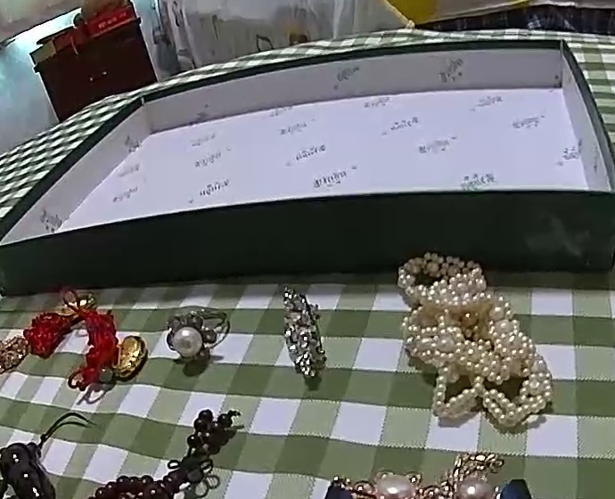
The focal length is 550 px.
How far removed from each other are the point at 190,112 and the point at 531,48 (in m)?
0.262

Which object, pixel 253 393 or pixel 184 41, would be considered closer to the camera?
pixel 253 393

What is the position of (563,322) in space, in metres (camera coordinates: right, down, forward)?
(0.086, 0.023, 0.169)

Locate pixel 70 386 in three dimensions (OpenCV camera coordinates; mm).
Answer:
(-99, 50, 204)

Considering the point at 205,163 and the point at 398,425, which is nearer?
the point at 398,425

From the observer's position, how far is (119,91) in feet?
7.082

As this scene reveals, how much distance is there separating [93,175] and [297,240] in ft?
0.782

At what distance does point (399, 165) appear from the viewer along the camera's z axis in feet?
0.931

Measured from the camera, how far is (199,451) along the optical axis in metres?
0.162

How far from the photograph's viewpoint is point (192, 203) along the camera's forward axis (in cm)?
31.2

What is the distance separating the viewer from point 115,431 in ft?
0.605

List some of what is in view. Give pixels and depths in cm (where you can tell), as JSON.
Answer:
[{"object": "pearl ring", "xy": [192, 340]}, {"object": "dark green box", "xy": [308, 242], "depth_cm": 21.5}, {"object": "rhinestone clip", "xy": [304, 336], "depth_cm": 18.7}, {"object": "pearl strand", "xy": [478, 345]}]

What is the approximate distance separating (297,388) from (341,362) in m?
0.017

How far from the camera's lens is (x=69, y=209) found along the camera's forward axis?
362mm

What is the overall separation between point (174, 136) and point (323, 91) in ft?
0.399

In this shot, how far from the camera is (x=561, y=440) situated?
5.25 inches

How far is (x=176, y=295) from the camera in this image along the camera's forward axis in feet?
0.797

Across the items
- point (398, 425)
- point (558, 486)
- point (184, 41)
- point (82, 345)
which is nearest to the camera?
point (558, 486)
